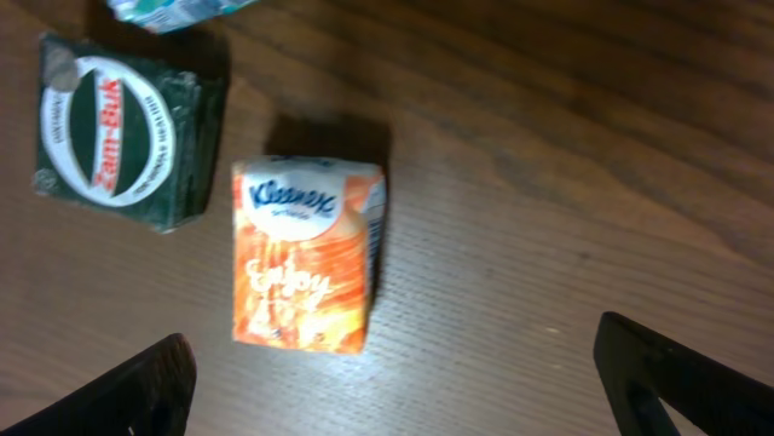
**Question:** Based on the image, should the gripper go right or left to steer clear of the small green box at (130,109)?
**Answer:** Right

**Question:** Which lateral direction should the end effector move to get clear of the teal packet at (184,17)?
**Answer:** Right

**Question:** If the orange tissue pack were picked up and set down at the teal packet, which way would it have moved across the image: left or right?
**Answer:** Left

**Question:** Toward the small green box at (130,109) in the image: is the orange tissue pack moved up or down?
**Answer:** Up

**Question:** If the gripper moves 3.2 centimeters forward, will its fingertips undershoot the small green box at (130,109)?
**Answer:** Yes

